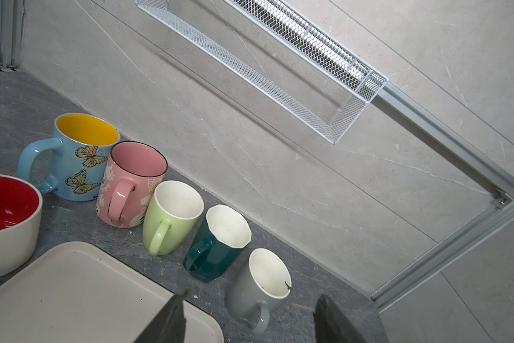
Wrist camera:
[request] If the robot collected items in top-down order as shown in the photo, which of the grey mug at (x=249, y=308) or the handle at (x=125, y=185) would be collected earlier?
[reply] the handle
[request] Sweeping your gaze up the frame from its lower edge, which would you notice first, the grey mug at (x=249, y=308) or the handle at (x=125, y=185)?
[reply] the grey mug
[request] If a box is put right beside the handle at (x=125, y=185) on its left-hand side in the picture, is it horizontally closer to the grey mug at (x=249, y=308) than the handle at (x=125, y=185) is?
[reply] no
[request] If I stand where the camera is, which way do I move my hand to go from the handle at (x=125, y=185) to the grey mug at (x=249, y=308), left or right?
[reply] right
